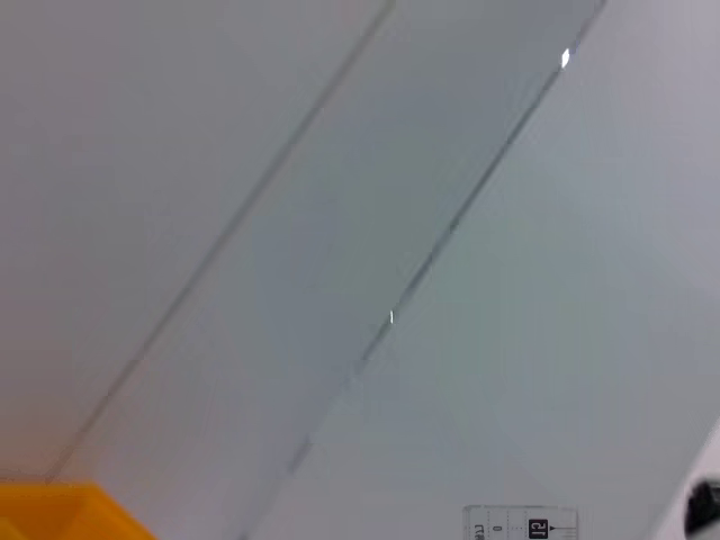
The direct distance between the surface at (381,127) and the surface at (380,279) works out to 209 mm.
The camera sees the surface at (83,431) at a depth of 467 mm.
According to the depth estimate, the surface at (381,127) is 588 mm from the camera.
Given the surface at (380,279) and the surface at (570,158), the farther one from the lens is the surface at (570,158).
